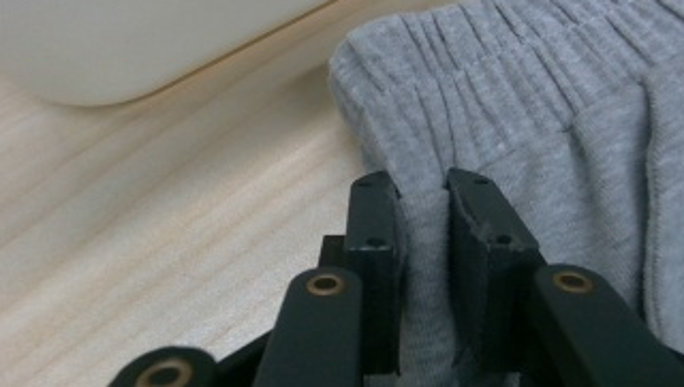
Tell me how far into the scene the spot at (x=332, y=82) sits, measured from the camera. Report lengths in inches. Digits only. 4.8
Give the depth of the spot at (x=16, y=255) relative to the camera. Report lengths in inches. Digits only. 4.9
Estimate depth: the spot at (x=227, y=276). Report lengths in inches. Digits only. 4.6
